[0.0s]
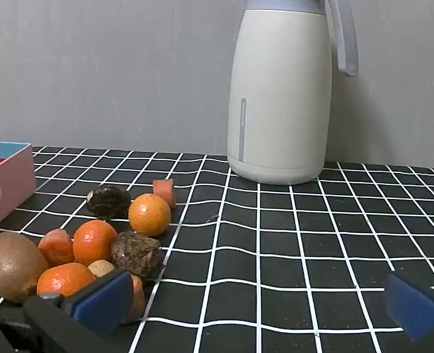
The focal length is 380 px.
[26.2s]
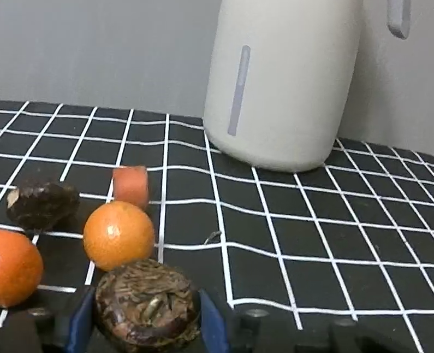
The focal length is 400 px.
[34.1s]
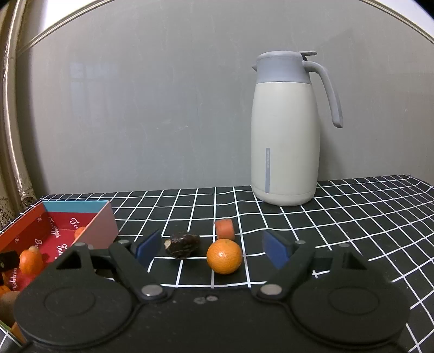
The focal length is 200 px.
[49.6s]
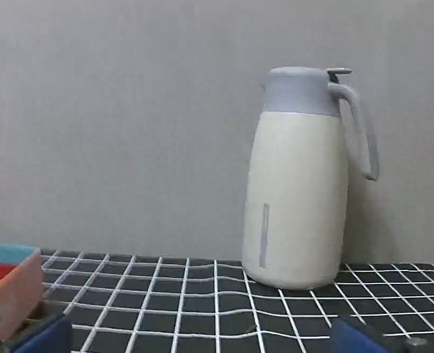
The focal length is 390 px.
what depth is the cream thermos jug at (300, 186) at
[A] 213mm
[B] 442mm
B
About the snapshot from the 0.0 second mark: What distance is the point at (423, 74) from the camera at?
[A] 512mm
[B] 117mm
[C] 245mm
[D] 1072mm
A
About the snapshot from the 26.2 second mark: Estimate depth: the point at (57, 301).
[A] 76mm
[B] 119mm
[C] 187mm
C
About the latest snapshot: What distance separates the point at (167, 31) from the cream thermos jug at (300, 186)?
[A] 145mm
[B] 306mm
B
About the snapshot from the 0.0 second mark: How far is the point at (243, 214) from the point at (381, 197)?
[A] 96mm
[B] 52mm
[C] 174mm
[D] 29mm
C
